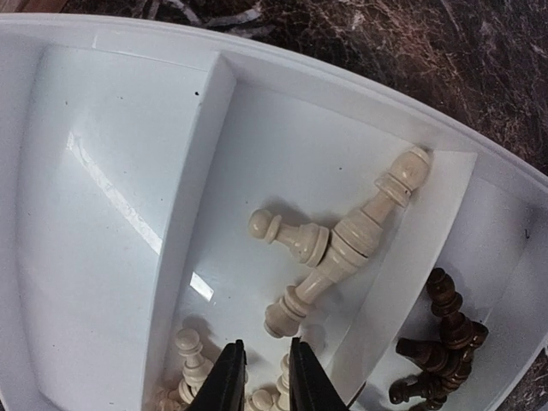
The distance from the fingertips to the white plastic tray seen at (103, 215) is 88 millimeters.
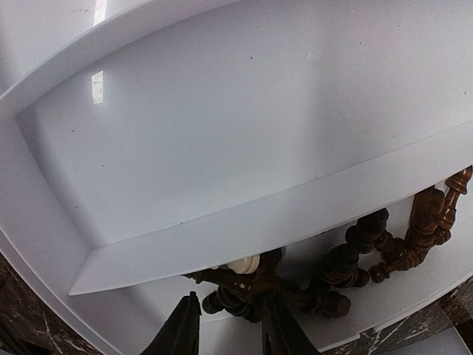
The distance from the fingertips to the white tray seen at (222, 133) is 69 millimeters.
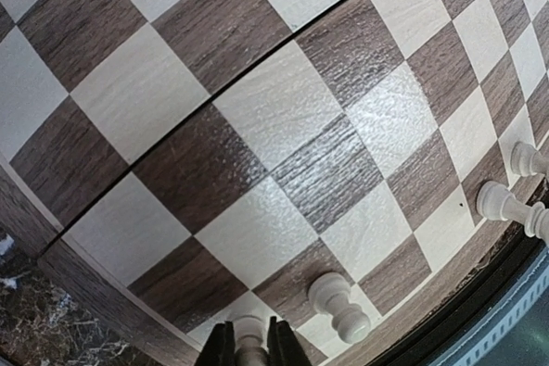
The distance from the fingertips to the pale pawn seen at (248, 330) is 10 millimeters.
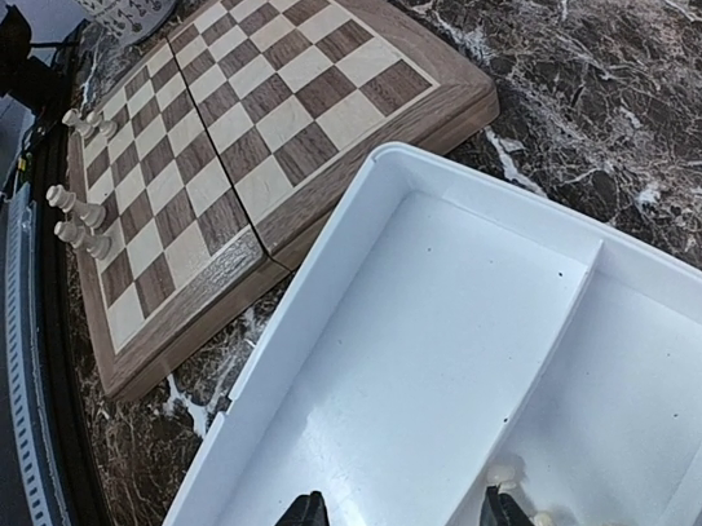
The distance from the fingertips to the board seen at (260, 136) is 217 millimeters.
